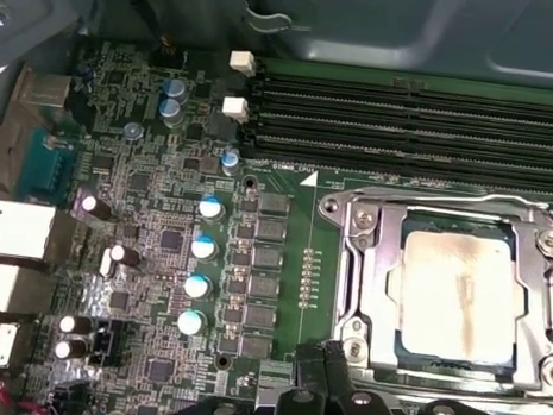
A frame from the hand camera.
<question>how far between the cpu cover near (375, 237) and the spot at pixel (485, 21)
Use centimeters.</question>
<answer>The distance from the cpu cover near (375, 237) to the spot at pixel (485, 21) is 8.7 centimeters.</answer>
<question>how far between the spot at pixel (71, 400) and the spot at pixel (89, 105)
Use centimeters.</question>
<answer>The distance from the spot at pixel (71, 400) to the spot at pixel (89, 105) is 11.0 centimeters.</answer>
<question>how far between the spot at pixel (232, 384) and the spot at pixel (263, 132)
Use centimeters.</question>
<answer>The distance from the spot at pixel (232, 384) to the spot at pixel (263, 132) is 9.3 centimeters.</answer>
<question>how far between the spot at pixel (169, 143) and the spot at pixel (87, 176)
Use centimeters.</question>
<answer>The distance from the spot at pixel (169, 143) to the spot at pixel (87, 176) is 3.4 centimeters.</answer>
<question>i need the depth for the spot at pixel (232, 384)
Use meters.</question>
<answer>The spot at pixel (232, 384) sits 0.166 meters from the camera.</answer>
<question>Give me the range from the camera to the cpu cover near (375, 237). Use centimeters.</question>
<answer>The estimated depth of the cpu cover near (375, 237) from the camera is 17.5 centimeters.</answer>
